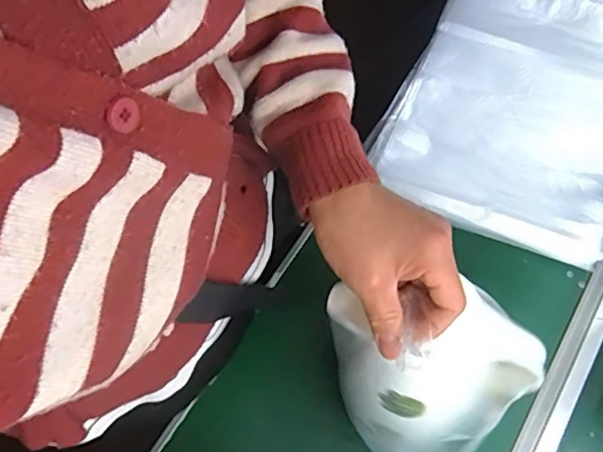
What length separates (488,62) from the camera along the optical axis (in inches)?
29.97

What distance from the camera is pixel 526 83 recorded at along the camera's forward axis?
746 millimetres

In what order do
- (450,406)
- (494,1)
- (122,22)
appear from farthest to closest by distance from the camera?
(494,1)
(450,406)
(122,22)

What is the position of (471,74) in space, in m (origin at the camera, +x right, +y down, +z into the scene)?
(0.248, -0.219, 0.754)

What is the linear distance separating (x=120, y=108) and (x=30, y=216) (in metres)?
0.060

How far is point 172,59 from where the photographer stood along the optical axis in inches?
10.25

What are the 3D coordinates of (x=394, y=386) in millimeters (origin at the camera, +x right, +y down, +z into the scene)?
(74, 125, 411)

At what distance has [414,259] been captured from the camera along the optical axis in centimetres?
33.6

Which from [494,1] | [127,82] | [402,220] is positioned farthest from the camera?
[494,1]

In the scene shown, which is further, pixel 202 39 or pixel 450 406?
pixel 450 406

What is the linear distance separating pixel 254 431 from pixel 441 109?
1.600 ft

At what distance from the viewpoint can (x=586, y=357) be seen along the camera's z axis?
1.971ft

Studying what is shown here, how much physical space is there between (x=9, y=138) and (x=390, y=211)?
8.33 inches

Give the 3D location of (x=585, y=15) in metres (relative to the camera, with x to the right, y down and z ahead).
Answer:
(0.443, -0.329, 0.787)

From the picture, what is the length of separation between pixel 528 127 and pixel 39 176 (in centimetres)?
65.7

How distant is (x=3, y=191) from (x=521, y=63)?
2.384ft

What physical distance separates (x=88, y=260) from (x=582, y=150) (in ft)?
2.152

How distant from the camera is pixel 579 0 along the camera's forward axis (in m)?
0.797

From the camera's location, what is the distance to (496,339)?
1.327 feet

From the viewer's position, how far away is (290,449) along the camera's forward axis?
61.2 cm

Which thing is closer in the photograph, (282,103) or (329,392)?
(282,103)

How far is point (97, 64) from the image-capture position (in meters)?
0.233

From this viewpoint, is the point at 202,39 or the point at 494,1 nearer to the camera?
the point at 202,39
